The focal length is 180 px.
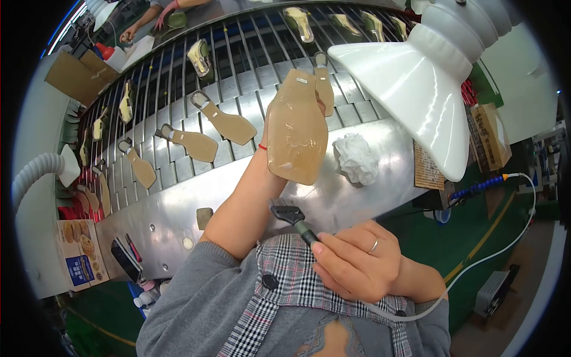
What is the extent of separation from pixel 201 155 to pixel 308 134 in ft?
1.272

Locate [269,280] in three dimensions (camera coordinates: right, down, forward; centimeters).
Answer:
(-2.6, 10.6, 17.9)

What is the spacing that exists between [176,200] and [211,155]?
0.159 meters

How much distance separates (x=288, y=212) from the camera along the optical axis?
21.0cm

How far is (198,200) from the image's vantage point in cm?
41.8

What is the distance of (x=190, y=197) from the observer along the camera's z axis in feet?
1.384

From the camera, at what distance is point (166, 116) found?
488 mm

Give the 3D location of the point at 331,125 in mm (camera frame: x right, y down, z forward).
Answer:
(109, -163, 496)

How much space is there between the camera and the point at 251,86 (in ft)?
1.661

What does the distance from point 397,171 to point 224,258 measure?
1.496 ft

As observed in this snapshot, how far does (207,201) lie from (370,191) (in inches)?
16.14

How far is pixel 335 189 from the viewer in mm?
437

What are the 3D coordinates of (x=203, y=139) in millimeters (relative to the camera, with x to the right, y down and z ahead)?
(-266, -129, 482)

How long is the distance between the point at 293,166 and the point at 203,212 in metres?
0.311

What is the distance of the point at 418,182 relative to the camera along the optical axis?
44.0 cm

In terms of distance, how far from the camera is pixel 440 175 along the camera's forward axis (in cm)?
44.6

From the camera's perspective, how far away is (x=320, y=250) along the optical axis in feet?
0.551
